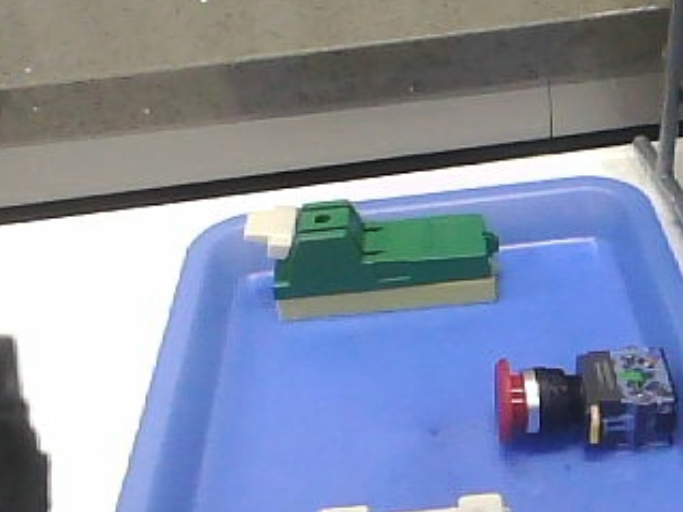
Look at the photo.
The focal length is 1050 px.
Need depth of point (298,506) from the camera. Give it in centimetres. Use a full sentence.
Measured from the camera, point (298,506) is 46.2 cm away.
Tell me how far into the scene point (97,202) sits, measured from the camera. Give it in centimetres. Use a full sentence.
The camera sees point (97,202) at a depth of 69.7 cm.
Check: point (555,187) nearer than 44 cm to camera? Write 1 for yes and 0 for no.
0
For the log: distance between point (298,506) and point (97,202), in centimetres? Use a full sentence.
Point (97,202) lies at a distance from point (298,506) of about 30.8 cm.
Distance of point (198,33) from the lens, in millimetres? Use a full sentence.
Point (198,33) sits 676 mm from the camera.
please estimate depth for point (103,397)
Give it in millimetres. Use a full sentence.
In camera coordinates, point (103,397) has a depth of 544 mm.
